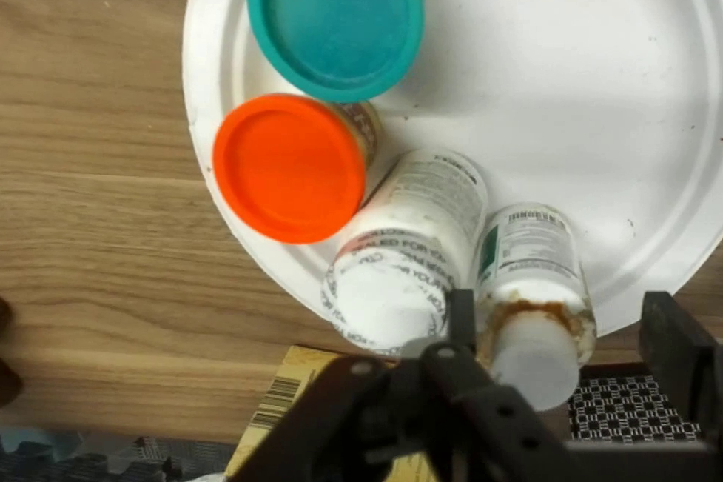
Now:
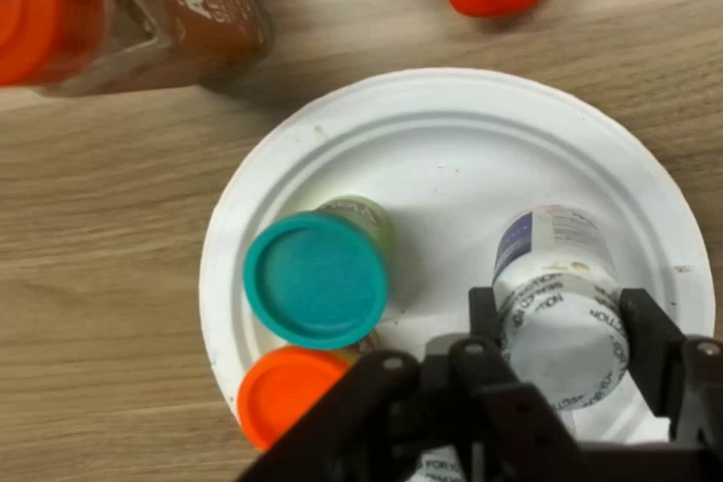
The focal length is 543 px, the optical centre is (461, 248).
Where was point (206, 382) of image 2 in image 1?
[180, 154]
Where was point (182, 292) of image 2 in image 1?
[162, 35]
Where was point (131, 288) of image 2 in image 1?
[99, 20]
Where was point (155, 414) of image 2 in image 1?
[116, 183]
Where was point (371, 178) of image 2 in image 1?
out of view
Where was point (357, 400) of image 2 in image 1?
on the gripper
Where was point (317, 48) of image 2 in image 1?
out of view
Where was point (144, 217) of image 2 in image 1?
out of view
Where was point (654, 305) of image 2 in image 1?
on the gripper
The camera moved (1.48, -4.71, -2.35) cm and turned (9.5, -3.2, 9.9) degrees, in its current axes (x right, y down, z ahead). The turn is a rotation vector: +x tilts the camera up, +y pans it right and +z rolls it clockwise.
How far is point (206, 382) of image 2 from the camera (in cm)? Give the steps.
In image 1: (180, 154)
Lens distortion: small
Corrected for the turn = (180, 154) rotated by (-9.5, 3.2, -9.9) degrees = (215, 291)
Parallax in y = 291 − 382 = -91 px
Pixels from centre = 291 − 248 = 43 px
Depth = (focal length × move down − pixels from centre × move ahead) / parallax = (543 × (-4.71) − 43 × (-2.35)) / (-91) = (-2557.53 − (-101.05)) / (-91) = -2456.48 / (-91) = 27.0 cm
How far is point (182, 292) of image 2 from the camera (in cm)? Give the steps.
In image 1: (162, 35)
Lens distortion: small
Corrected for the turn = (162, 35) rotated by (-9.5, 3.2, -9.9) degrees = (189, 185)
Parallax in y = 185 − 292 = -107 px
Pixels from centre = 185 − 248 = -63 px
Depth = (focal length × move down − pixels from centre × move ahead) / parallax = (543 × (-4.71) − (-63) × (-2.35)) / (-107) = (-2557.53 − 148.05) / (-107) = -2705.58 / (-107) = 25.3 cm
